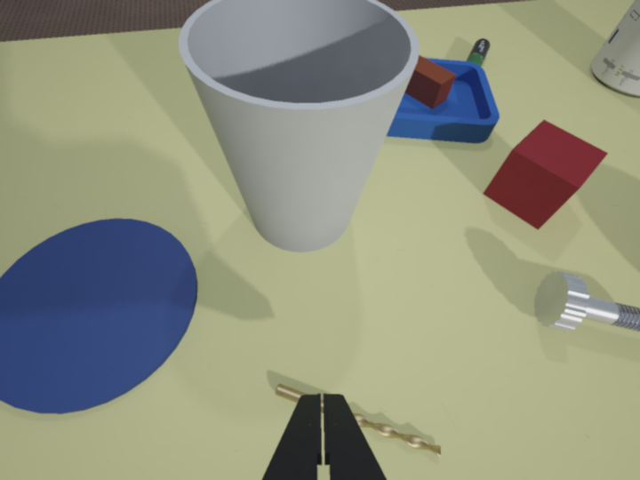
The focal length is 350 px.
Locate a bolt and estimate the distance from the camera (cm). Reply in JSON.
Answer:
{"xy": [572, 304], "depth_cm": 16.1}

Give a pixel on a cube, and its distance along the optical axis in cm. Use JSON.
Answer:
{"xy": [543, 173], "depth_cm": 19.3}

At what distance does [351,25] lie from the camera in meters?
0.157

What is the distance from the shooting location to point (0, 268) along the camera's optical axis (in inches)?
7.34

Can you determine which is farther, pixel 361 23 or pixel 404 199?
pixel 404 199

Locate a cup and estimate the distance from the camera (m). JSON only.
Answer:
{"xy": [300, 144], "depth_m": 0.118}

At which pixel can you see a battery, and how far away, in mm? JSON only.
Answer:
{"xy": [479, 52], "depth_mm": 303}

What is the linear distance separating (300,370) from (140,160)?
0.176m

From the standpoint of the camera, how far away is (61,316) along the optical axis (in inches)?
6.68

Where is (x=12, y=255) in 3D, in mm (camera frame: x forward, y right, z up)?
(191, -170, -9)

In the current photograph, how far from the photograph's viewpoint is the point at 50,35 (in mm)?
1477

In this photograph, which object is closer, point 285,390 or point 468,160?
point 285,390

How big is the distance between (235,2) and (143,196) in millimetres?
127

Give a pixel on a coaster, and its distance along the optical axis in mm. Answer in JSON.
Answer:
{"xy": [92, 314], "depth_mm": 171}

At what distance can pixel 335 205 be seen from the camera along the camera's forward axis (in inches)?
6.38

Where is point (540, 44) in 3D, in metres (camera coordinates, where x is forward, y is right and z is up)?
(0.343, 0.218, 0.194)

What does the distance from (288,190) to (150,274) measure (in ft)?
0.311

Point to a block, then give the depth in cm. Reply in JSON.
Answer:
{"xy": [429, 83], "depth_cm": 26.2}

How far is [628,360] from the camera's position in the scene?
0.174 m

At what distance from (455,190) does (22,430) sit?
0.850 ft

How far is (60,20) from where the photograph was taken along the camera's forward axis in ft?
5.066

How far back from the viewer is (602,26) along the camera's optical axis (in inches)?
14.61

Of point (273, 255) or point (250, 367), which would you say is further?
point (273, 255)
